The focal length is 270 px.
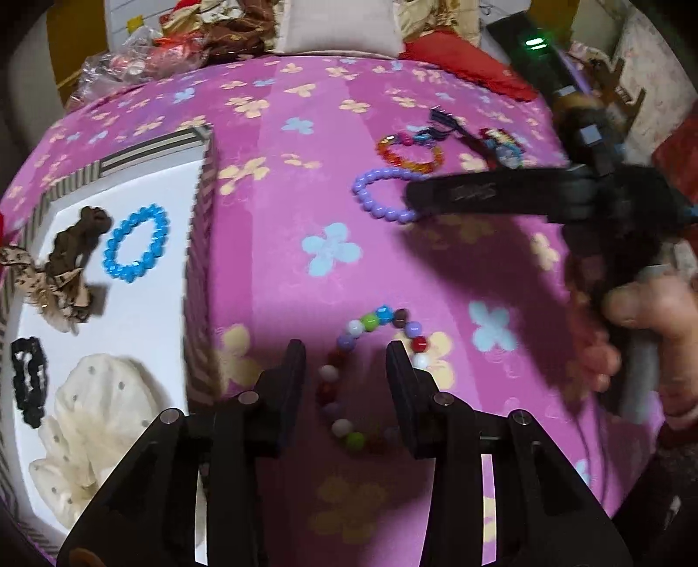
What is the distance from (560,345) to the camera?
0.15 meters

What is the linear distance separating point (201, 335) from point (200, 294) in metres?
0.02

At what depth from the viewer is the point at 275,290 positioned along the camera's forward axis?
0.15m

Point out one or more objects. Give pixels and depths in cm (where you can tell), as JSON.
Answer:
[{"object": "multicolour bead bracelet", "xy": [375, 331]}, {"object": "black band", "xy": [28, 379]}, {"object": "blue bracelet", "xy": [135, 248]}, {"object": "striped tray", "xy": [198, 270], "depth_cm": 13.0}, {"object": "cream scrunchie", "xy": [100, 418]}]

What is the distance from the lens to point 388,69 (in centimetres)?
40.8

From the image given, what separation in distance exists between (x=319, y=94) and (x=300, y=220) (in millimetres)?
244

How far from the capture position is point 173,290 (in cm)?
14.0

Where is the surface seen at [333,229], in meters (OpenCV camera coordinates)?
(-0.008, -0.037, 0.177)

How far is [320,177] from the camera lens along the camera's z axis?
204 mm

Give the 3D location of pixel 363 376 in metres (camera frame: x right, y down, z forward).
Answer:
(0.009, 0.047, 0.132)

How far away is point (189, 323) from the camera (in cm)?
10.3

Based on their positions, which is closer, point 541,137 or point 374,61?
point 541,137

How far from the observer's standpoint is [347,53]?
58.0 cm

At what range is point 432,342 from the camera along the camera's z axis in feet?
0.48

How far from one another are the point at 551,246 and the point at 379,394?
0.22m

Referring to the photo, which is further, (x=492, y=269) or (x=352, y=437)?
(x=492, y=269)

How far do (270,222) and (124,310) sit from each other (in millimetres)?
118
